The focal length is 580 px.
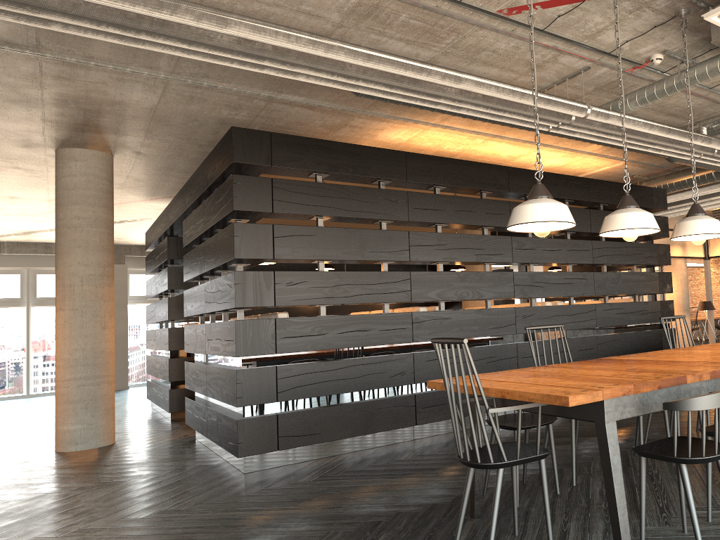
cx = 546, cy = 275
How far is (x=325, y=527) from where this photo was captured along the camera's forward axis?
10.6ft

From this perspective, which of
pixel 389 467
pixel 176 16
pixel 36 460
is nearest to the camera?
pixel 176 16

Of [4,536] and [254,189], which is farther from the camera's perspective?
[254,189]

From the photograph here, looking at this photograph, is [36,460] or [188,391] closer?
[36,460]

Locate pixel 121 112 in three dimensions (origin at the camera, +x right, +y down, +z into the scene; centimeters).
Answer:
(-376, -145, 517)

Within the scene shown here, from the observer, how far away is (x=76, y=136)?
5.74m

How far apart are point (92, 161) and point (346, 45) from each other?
4470 millimetres

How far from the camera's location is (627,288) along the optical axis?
747 cm

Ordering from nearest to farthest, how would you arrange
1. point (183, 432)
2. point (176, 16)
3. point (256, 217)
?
point (176, 16), point (256, 217), point (183, 432)

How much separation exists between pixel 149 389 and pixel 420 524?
306 inches

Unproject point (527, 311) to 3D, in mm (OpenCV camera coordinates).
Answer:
(-194, 386, 6411)

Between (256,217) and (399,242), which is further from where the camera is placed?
(399,242)

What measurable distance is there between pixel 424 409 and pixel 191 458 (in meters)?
2.08

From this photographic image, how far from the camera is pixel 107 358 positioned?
6.15 metres

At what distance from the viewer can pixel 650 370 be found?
3.03m

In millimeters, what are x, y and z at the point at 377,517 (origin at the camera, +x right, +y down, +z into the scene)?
(-961, 1390, 3371)

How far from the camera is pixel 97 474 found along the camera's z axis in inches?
189

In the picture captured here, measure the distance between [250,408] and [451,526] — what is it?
2.37m

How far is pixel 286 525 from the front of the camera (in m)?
3.32

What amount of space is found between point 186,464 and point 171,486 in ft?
2.48

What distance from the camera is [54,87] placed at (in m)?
4.59

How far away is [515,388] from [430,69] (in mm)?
2300

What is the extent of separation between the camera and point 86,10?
285cm
